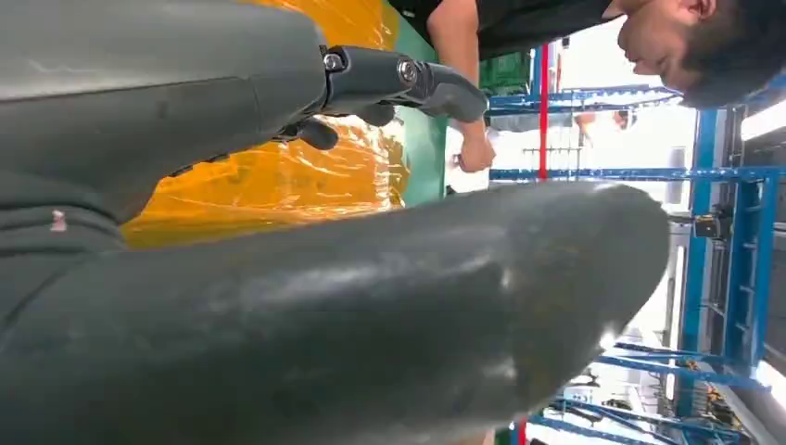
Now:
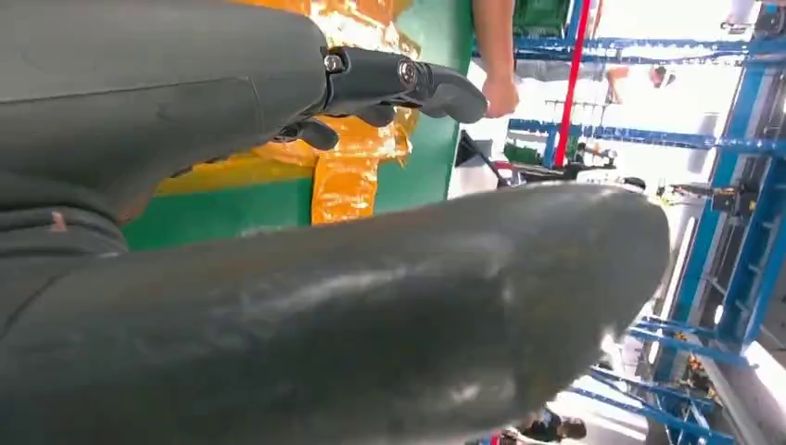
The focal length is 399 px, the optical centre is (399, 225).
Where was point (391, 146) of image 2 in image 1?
[386, 205]
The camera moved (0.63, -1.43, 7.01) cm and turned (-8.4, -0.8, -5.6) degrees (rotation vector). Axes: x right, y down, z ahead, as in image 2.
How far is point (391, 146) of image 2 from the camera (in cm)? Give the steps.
In image 1: (386, 205)
Lens distortion: small
With the camera's turn undone = (386, 205) rotated by (8.4, 0.8, 5.6) degrees = (396, 145)
Parallax in x = 396 − 391 = 5 px, too small to triangulate
Estimated depth ≈ 49.5 cm
